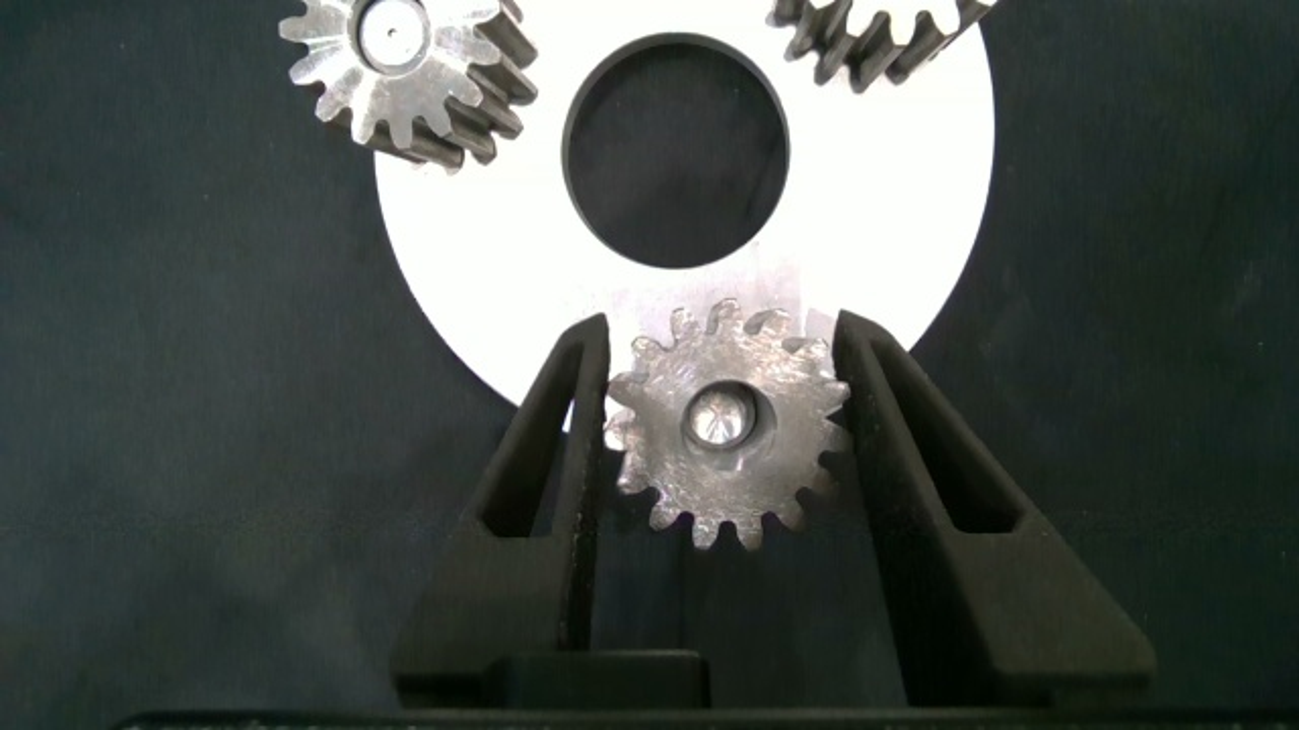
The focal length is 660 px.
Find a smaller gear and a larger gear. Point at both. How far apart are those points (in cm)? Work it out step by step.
Smaller gear: at (723, 432), depth ≈ 11.0 cm
Larger gear: at (417, 61), depth ≈ 11.8 cm
Offset across the image ≈ 8.6 cm
Depth offset = 11.8 - 11.0 = 0.8 cm
Distance = √(offset across the image² + depth offset²) = √(8.6² + 0.8²) = 8.6 cm
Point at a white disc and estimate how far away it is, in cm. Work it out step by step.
Location: (863, 242)
Edges: (385, 224), (992, 136)
Apparent size = √((992 - 385)² + (224 - 136)²) = 613 px
Physical size ≈ 13.7 cm
Depth = focal length × physical size / apparent size = 660 × 13.7 / 613 = 14.8 cm
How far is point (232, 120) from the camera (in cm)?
15.9
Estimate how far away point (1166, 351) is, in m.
0.15
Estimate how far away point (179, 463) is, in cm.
17.6
